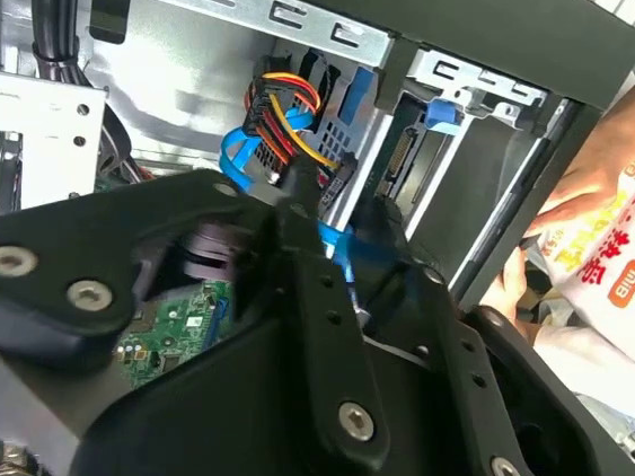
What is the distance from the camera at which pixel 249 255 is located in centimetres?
11.8

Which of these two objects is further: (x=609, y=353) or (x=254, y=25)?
(x=609, y=353)

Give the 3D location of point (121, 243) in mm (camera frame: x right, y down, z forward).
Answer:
(-34, 1, 77)

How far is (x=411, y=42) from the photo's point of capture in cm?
15.6

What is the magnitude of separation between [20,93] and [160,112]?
187mm

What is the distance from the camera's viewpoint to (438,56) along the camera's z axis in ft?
0.536

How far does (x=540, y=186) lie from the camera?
0.231m

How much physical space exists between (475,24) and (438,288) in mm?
101

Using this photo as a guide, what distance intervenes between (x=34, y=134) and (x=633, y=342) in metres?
0.840

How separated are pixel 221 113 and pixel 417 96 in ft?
0.562

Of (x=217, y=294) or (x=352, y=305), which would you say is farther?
(x=217, y=294)

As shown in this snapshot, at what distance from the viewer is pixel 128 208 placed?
0.283 ft

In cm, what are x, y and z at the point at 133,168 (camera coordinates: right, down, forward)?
(-9.8, -3.7, 23.6)

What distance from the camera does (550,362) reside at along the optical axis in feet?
2.479

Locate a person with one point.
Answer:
(615,208)

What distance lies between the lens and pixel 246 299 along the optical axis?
108 mm

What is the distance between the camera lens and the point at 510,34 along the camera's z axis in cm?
16.8

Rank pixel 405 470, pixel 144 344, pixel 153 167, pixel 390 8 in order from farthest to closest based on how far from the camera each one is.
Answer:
pixel 144 344
pixel 153 167
pixel 390 8
pixel 405 470
